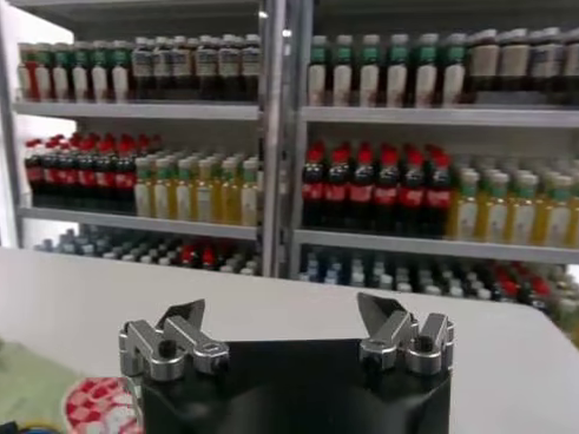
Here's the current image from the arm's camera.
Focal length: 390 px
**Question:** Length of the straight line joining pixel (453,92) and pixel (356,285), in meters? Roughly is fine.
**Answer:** Around 0.59 m

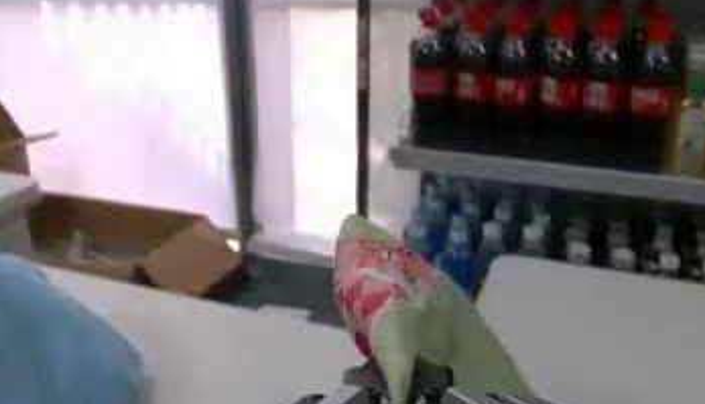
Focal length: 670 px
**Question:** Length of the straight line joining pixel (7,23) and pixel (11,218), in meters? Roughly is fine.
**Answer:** Around 1.71 m

